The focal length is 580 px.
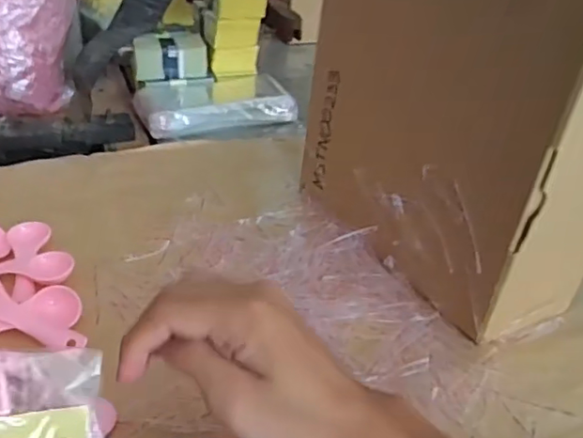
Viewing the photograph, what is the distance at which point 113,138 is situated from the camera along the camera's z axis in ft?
2.188

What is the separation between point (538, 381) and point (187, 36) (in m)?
0.605

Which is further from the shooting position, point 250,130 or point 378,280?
point 250,130

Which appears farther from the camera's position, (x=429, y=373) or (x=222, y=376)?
(x=429, y=373)

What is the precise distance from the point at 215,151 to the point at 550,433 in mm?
438

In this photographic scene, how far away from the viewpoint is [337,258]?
20.12 inches

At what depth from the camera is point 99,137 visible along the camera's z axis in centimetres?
66.1

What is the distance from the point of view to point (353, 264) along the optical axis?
505 mm

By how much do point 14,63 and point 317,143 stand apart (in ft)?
1.233

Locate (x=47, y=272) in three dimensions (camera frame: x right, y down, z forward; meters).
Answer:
(-0.198, 0.043, 0.447)

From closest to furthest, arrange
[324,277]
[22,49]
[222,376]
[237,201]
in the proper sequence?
[222,376]
[324,277]
[237,201]
[22,49]

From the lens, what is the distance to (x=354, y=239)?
1.699 ft

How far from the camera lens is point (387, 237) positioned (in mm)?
506

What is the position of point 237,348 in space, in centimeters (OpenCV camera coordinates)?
(-2.5, 5.8, 25.7)

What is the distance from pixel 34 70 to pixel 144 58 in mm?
142

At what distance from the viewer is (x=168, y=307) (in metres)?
0.262

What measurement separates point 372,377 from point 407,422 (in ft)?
0.415

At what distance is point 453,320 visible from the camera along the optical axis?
1.499ft

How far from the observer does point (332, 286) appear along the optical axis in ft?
1.558

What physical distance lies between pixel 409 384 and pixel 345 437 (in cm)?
14.5

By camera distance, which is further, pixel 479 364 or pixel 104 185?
pixel 104 185

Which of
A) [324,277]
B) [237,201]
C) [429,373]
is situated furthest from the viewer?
[237,201]

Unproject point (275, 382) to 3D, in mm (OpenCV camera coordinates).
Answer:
(-8, 73, 257)
